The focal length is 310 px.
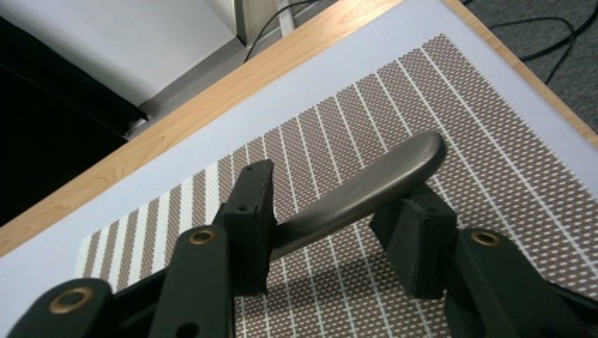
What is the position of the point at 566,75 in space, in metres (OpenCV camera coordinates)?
(0.631, -0.221, 0.713)

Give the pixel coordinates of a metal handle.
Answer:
(367,188)

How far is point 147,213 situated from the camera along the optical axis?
0.733ft

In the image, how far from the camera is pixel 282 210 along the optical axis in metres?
0.16

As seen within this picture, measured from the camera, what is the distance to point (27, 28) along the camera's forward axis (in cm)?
139.7

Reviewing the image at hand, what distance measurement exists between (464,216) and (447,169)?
0.02 m

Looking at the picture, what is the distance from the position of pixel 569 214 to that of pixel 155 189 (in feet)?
0.78

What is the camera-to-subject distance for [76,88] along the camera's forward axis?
61.41 inches

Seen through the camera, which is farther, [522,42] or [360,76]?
[522,42]

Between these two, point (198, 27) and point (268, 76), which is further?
point (198, 27)

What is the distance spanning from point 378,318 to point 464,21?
5.90 inches

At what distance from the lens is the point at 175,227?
19.8 centimetres

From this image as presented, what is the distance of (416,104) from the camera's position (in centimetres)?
14.7

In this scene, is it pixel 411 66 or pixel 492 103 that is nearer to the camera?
pixel 492 103

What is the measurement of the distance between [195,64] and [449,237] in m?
1.82

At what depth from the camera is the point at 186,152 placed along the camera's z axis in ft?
0.76

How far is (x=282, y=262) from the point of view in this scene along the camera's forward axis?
0.473ft

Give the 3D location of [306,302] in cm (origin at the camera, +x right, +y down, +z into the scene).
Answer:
(0.4, 5.6, 13.0)
